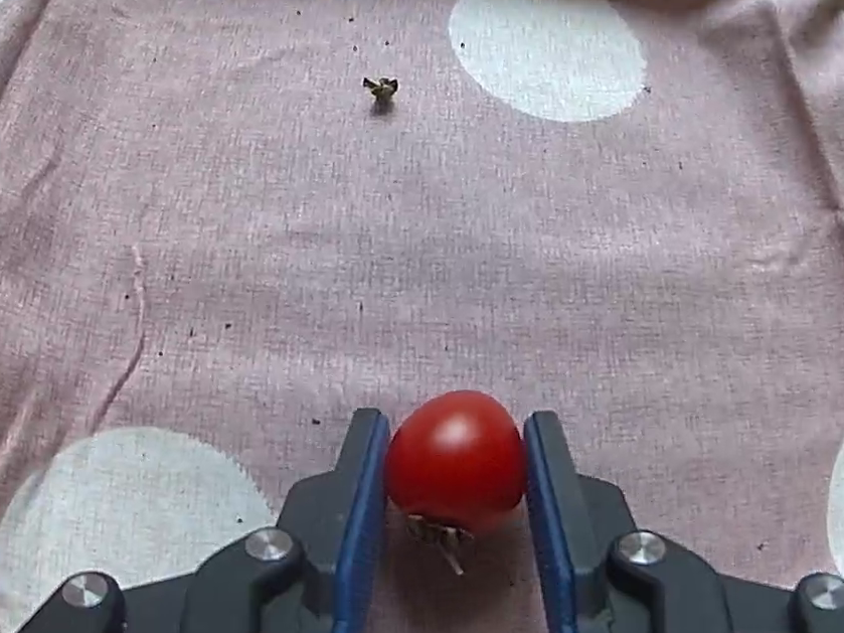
Edge to edge, the red tomato at pixel (455, 463) spans 3 cm.
The distance from the camera to the red tomato at pixel (455, 463) is 11 cm.
The depth of the polka-dot cloth at pixel (262, 242) is 14 cm.
Between the polka-dot cloth at pixel (262, 242) and the red tomato at pixel (455, 463), the distance is 7 cm.
